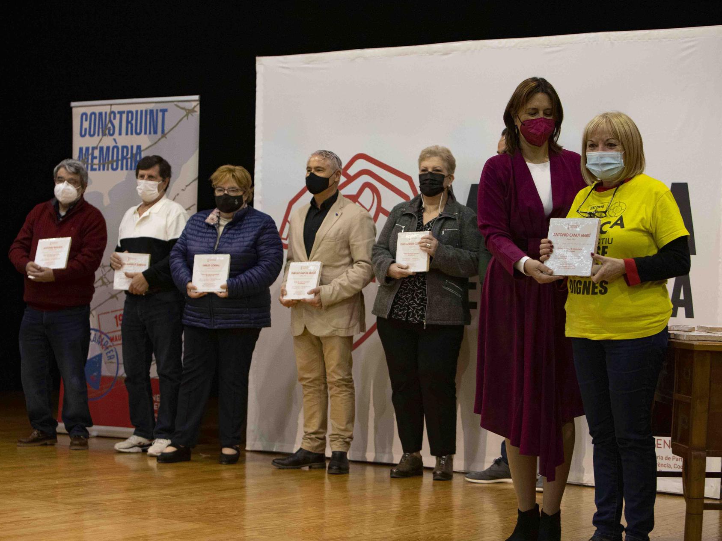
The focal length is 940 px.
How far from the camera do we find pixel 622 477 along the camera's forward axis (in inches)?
117

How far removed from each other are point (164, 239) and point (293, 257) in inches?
31.5

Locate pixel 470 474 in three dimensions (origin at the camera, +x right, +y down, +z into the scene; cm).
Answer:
(53, 99, 457)

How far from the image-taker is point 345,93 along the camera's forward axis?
511cm

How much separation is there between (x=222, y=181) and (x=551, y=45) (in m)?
1.80

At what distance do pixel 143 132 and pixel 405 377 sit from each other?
2.36 metres

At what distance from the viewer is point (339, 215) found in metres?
4.81

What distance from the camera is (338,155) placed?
5.13 m

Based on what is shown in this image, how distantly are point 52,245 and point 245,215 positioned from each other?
113 cm

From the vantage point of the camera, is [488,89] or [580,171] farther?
[488,89]

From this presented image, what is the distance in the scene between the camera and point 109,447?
212 inches

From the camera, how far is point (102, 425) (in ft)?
19.0

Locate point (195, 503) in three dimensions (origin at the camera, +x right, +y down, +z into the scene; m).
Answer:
(-0.66, 0.93, 3.76)

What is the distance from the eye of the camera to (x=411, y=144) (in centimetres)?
495

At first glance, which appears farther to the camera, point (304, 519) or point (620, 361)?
point (304, 519)

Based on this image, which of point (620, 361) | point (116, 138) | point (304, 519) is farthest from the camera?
point (116, 138)

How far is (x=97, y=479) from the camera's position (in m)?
4.29

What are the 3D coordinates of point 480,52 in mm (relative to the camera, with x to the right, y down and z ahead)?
(606, -1102, 4766)

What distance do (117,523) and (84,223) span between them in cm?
244

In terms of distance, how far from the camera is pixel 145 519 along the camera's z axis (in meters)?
3.43

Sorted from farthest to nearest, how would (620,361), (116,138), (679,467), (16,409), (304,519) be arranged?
(16,409), (116,138), (679,467), (304,519), (620,361)

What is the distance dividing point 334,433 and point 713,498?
5.97 ft
